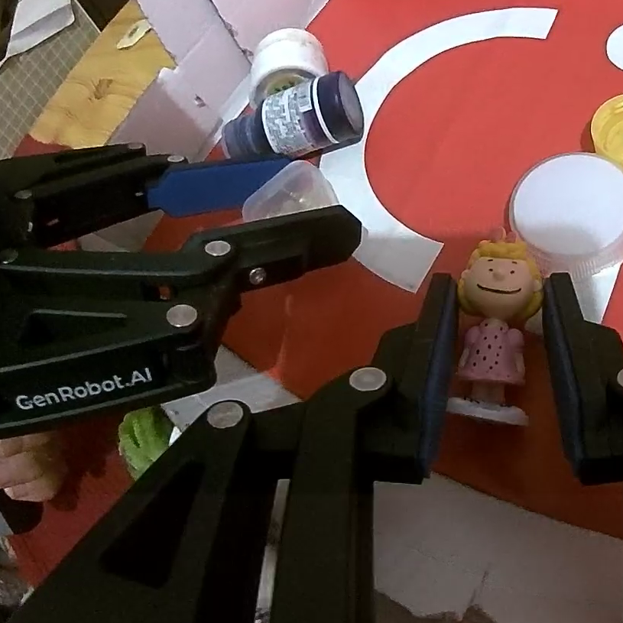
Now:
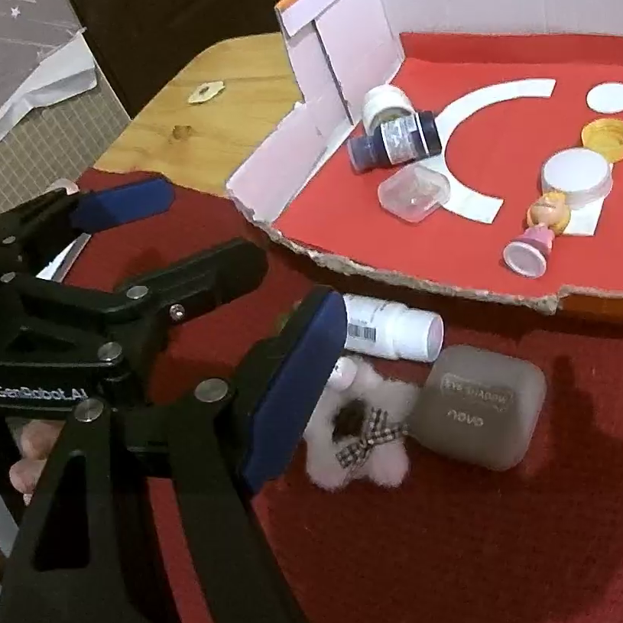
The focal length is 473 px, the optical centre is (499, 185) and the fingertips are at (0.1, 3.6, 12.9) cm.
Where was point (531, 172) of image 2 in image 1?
[500, 186]
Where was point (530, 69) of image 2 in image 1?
out of view
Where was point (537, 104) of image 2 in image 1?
[524, 50]
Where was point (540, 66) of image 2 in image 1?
out of view
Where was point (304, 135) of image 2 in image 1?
[177, 109]
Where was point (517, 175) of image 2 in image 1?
[477, 189]
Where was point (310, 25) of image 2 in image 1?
out of view
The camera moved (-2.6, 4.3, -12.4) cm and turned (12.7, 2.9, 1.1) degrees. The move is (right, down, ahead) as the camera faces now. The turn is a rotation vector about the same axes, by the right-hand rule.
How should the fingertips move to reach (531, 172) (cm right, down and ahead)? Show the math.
In image 1: (500, 186)
Lens distortion: small
With the camera's turn undone = (500, 186) rotated by (-12.7, -2.9, -1.1) degrees = (477, 293)
Parallax in y = 293 − 172 = 121 px
Pixels from centre = 293 − 185 = 108 px
Depth = (focal length × move down − pixels from centre × move ahead) / parallax = (473 × 4.3 − 108 × (-12.4)) / 121 = (2033.9 − (-1339.2)) / 121 = 3373.1 / 121 = 27.9 cm
Right of the camera = (x − centre x) × depth / focal length = (531 − 499) × 27.9 / 473 = 1.9 cm
Down from the camera = (y − centre y) × depth / focal length = (172 − 185) × 27.9 / 473 = -0.8 cm
Offset = (right, down, depth) − fingertips = (1.9, -0.8, 27.9) − (0.1, 3.6, 12.9) = (1.8, -4.4, 15.0) cm
Would the fingertips close on that exact spot? no
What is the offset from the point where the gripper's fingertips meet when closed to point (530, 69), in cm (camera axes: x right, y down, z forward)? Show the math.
In image 1: out of view, so can't triangulate
Depth by eye ≈ 35.0 cm
Right of the camera ≈ 2.3 cm
Down from the camera ≈ -8.8 cm
Offset = (right, down, depth) − fingertips = (2.3, -8.8, 35.0) − (0.1, 3.6, 12.9) = (2.2, -12.4, 22.1) cm
Would the fingertips close on that exact spot? no
